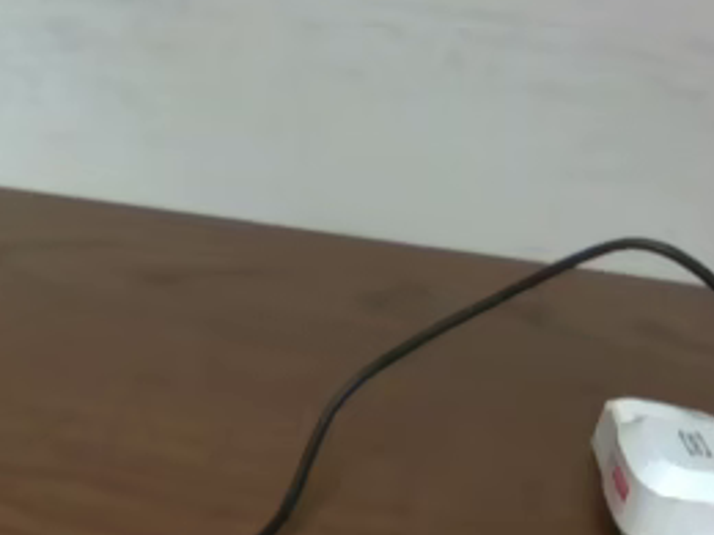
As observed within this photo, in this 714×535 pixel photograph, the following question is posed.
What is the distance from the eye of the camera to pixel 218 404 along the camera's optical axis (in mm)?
419

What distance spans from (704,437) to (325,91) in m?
0.327

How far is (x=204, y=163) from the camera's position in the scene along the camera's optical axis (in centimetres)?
60.0

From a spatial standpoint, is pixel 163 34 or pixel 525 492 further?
pixel 163 34

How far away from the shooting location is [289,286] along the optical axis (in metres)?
0.539

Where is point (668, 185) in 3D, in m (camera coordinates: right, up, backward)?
(0.193, 0.050, -0.594)

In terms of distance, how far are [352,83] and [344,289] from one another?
0.132 meters

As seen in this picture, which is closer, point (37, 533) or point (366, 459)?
point (37, 533)

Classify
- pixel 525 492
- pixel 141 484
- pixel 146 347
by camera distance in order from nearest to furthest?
pixel 141 484 < pixel 525 492 < pixel 146 347

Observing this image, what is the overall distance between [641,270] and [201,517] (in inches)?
15.12

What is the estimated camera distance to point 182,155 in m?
0.598

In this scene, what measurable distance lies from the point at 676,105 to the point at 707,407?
19.5cm

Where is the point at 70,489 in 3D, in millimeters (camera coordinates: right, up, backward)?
(-118, -91, -349)

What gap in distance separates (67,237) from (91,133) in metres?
0.080

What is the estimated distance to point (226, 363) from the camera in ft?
1.485

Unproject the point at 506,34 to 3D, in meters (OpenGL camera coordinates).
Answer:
(0.087, 0.138, -0.560)

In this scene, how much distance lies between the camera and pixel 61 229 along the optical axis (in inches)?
22.38

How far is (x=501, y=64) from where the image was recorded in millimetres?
567

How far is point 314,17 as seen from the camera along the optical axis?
559 millimetres

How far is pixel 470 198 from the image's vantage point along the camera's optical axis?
1.978ft

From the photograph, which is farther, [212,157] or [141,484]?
[212,157]

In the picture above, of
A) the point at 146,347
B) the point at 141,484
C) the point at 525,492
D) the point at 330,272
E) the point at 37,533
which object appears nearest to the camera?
the point at 37,533

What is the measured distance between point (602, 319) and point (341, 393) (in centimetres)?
19.6
